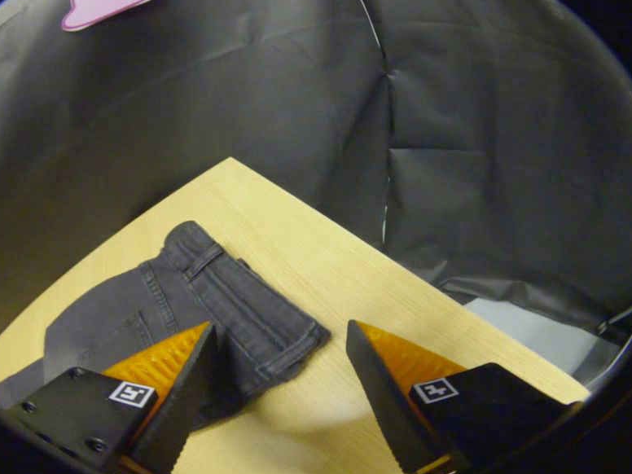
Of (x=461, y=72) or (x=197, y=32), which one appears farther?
(x=461, y=72)

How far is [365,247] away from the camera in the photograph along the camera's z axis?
0.213 meters

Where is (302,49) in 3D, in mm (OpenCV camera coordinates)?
(-8, -368, 343)

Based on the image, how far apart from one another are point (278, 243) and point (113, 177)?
317 millimetres

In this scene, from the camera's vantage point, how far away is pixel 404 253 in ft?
2.793

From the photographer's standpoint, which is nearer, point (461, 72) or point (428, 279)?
point (461, 72)

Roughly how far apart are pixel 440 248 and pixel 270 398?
79.4 centimetres

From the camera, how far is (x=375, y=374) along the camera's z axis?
0.326 feet

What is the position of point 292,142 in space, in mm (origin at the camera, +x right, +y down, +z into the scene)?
(-39, -199, 455)

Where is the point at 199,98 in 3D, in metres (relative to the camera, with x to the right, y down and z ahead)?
(-0.175, -0.248, 0.325)

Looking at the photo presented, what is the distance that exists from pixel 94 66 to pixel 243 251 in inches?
14.63

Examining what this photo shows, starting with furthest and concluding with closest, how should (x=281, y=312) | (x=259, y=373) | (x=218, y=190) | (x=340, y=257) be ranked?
(x=218, y=190) > (x=340, y=257) > (x=281, y=312) > (x=259, y=373)

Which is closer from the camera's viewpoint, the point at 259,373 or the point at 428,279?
the point at 259,373

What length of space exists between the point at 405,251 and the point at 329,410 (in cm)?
77.7

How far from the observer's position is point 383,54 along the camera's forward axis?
0.409 metres

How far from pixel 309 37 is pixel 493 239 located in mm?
761

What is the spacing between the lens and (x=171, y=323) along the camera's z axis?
0.179 m

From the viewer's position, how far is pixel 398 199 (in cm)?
72.5

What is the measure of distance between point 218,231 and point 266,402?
0.207 meters

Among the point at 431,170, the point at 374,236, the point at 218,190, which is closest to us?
the point at 218,190

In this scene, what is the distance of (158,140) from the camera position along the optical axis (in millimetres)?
330

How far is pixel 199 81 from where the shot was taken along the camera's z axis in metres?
0.306

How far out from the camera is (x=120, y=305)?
19.6 cm
